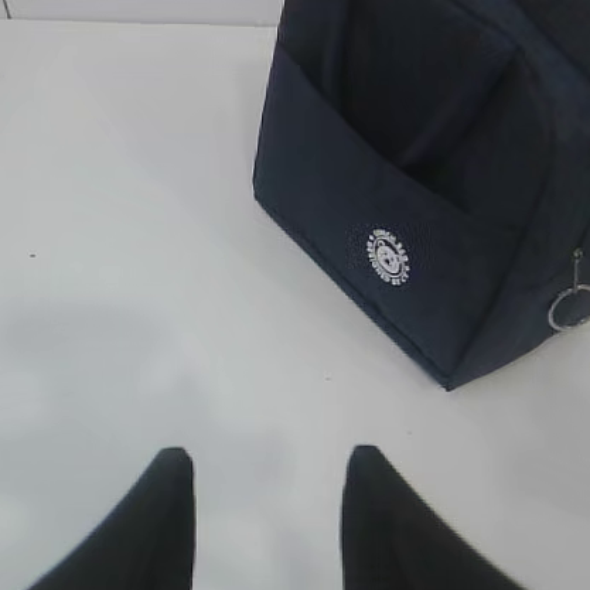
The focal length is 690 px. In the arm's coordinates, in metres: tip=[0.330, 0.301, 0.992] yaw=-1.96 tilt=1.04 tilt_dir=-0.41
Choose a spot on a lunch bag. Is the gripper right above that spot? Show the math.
Lunch bag: pixel (467, 154)
Going straight down, the gripper lands: below the picture
Error right in the picture ~ 0.099 m
Error up in the picture ~ 0.211 m
Picture right, in the arm's axes = (cos(yaw), sin(yaw)) = (cos(-1.96), sin(-1.96)) = (-0.379, -0.925)
Picture up, in the arm's axes = (-sin(yaw), cos(yaw)) = (0.925, -0.379)
Move = error right * picture right + error up * picture up = 0.099 * (-0.379, -0.925) + 0.211 * (0.925, -0.379) = (0.158, -0.172) m
Goal = tip + move = (0.330, 0.301) + (0.158, -0.172) = (0.488, 0.129) m
Length of the move = sqrt(0.158**2 + (-0.172)**2) = 0.234 m
Lined up (within 0.02 m)? 0.234 >= 0.02, so no
